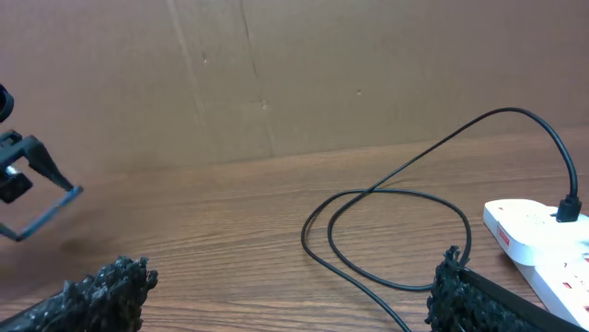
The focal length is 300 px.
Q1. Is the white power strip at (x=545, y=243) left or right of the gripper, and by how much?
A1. right: 214 millimetres

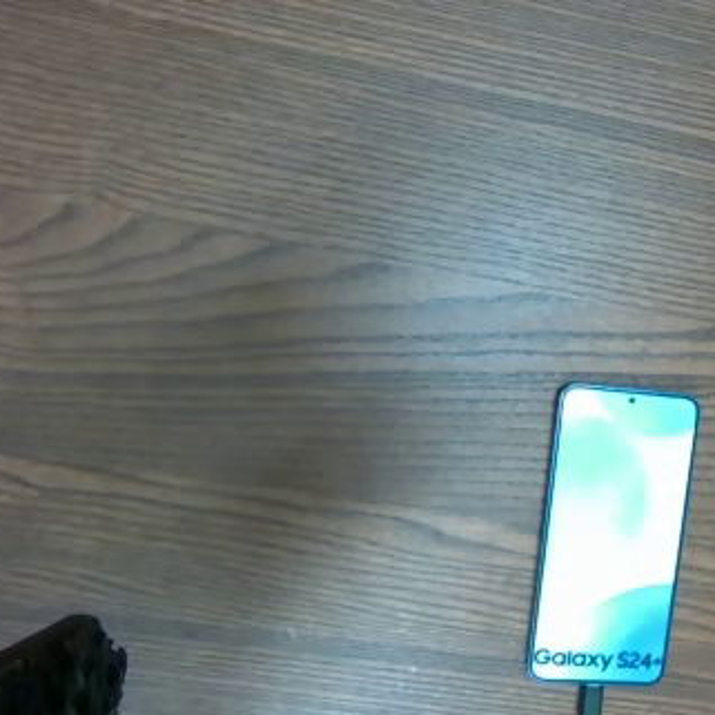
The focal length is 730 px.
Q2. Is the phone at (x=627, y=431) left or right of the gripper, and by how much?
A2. right: 82 millimetres

